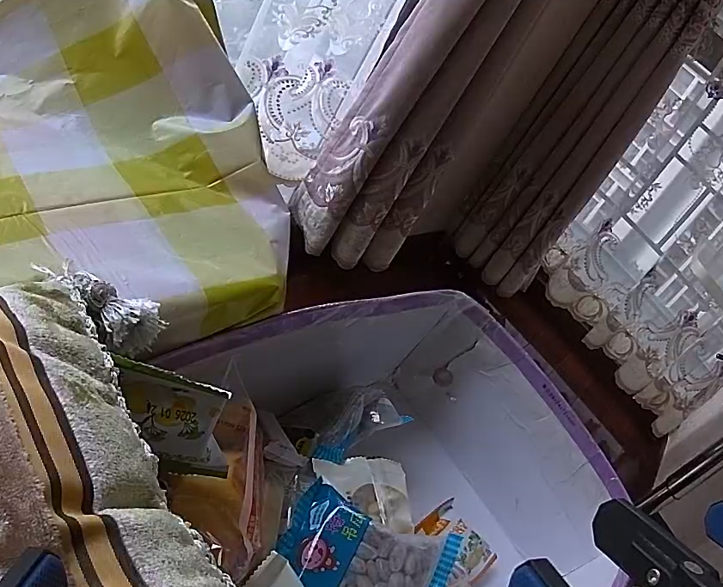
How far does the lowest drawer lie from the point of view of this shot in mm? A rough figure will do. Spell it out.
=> Lowest drawer not visible.
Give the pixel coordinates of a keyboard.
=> Not in frame.
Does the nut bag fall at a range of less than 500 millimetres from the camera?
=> Yes.
